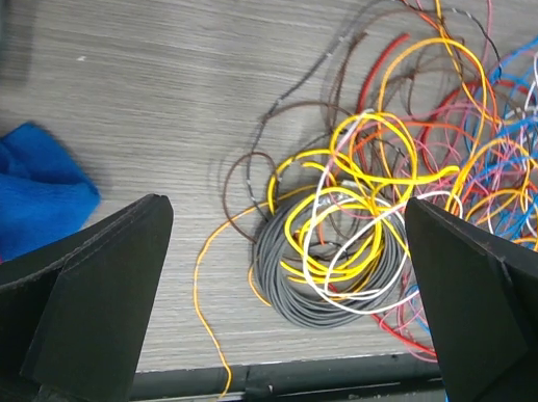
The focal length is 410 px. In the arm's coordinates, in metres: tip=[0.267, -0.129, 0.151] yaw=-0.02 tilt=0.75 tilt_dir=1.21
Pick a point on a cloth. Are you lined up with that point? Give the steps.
Cloth: pixel (40, 198)
Going straight down, the gripper lands at: (228, 148)
Offset right in the image ≈ -0.109 m
Offset up in the image ≈ -0.018 m
Image right, in the arm's axes = (cos(yaw), sin(yaw)) = (cos(-0.02), sin(-0.02)) = (1.000, -0.020)
Image up, in the arm's axes = (-sin(yaw), cos(yaw)) = (0.020, 1.000)
Move = offset right × image right + offset up × image up = -0.109 × (1.000, -0.020) + (-0.018) × (0.020, 1.000) = (-0.109, -0.016) m
Goal = tip + move = (0.267, -0.129) + (-0.109, -0.016) = (0.158, -0.145) m
Distance to move = √((-0.109)² + (-0.016)²) = 0.110 m
Lined up (within 0.02 m)? 0.110 ≥ 0.02, so no
